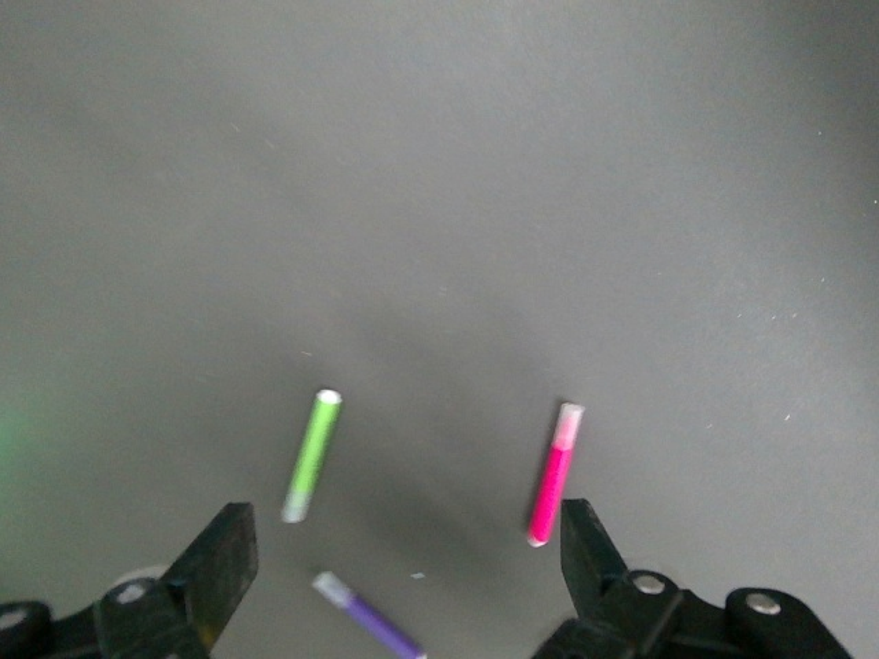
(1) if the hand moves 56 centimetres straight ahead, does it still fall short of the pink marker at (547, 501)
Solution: no
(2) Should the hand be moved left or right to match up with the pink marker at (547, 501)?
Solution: right
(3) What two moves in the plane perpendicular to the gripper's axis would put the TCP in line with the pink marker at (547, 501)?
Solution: 9.6 centimetres right, then 10.0 centimetres down
